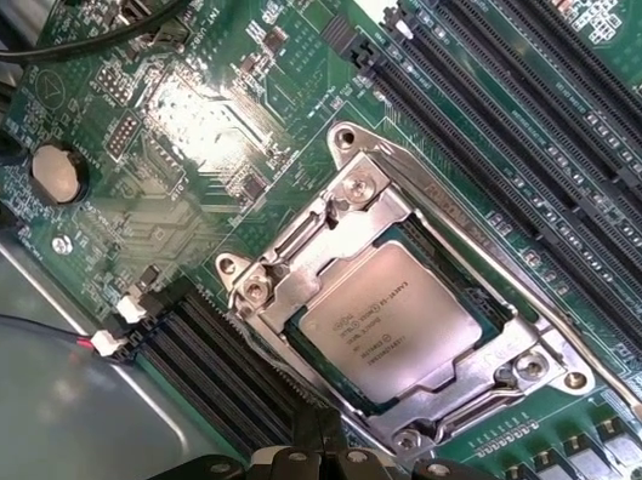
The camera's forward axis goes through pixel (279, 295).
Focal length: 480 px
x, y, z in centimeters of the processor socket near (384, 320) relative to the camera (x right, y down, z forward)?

[3.1, 0.8, 14.2]

